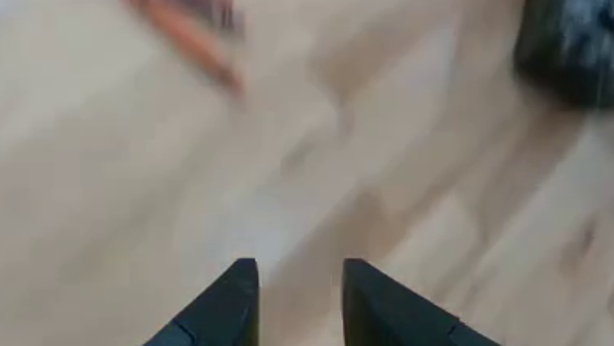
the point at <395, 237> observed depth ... 12.5 in
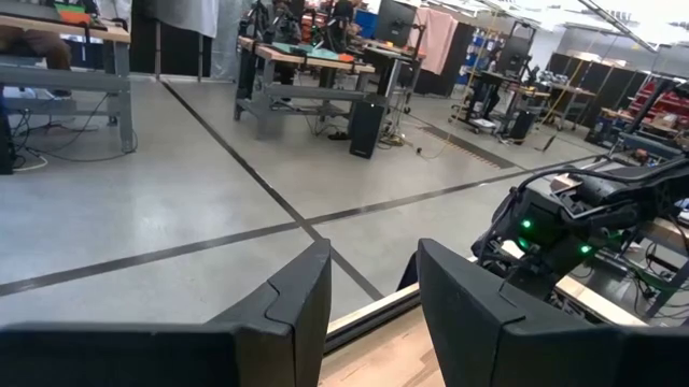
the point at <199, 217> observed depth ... 85.8 in
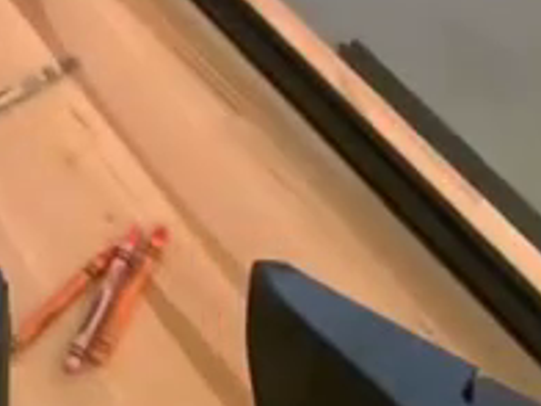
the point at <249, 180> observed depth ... 21.1 in
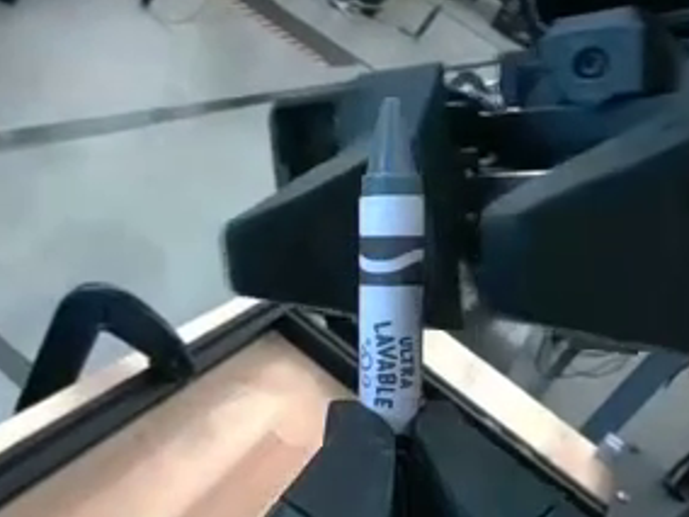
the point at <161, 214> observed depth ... 97.2 in
